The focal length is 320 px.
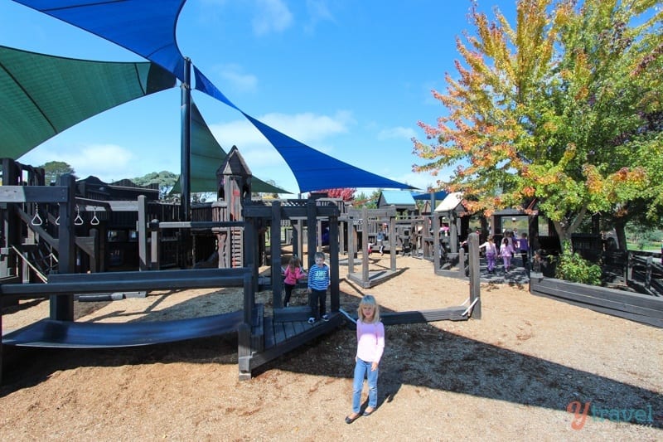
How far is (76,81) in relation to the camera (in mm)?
7949

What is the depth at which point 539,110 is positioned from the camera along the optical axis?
7.74 meters

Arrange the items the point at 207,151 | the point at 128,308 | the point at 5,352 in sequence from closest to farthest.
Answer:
the point at 5,352
the point at 128,308
the point at 207,151

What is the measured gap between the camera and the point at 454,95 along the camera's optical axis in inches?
380

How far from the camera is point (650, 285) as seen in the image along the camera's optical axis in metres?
7.92

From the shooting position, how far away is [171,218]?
1233cm

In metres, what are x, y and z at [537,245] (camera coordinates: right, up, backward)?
(6.18, -0.72, -9.73)

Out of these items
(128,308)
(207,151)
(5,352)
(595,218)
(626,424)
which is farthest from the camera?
(207,151)

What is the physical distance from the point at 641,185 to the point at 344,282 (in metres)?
7.10

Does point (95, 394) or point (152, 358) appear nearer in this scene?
point (95, 394)

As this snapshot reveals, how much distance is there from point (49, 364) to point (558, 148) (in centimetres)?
1045

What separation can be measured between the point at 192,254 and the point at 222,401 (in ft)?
32.9

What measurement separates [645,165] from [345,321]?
7.03 m

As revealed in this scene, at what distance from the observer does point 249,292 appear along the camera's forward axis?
3.98m

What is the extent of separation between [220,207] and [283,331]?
772cm

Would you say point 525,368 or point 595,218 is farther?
point 595,218

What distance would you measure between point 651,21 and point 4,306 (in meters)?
15.7

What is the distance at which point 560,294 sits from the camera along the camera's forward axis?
7418 mm

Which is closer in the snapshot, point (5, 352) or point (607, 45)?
point (5, 352)

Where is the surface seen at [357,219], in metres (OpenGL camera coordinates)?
(1.01, 0.06, -12.54)

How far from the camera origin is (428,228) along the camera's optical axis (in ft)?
49.8

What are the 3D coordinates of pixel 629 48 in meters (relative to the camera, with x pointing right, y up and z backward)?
(6.98, 4.04, -7.60)

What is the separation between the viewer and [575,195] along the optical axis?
6.88m
